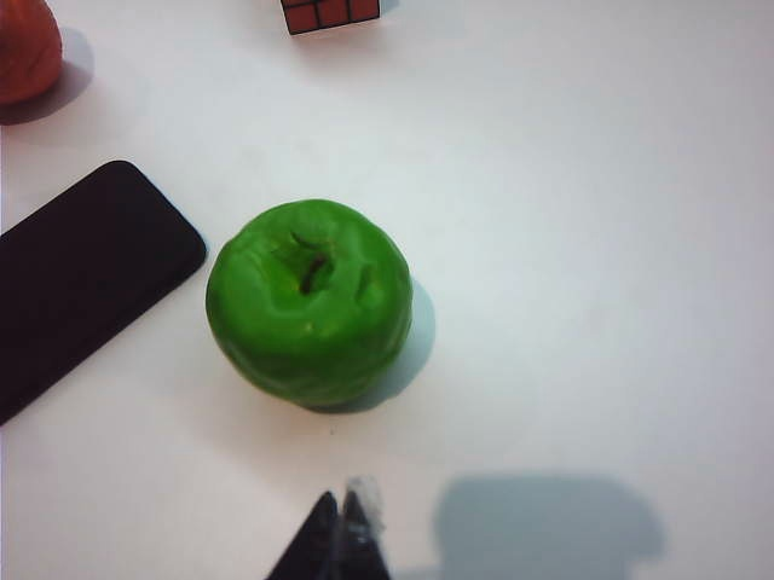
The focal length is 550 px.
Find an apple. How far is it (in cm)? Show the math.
Position in the image: (308, 303)
Opposite edges: (221, 249), (399, 352)
Size in the image = sqrt((399 - 221)**2 + (352 - 249)**2) = 206 px
True size ~ 7.9 cm
Depth = focal length * true size / size in the image = 550 * 7.9 / 206 = 21.1 cm
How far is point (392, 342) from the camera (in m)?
0.207
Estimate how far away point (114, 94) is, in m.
0.322
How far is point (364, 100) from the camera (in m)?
0.315
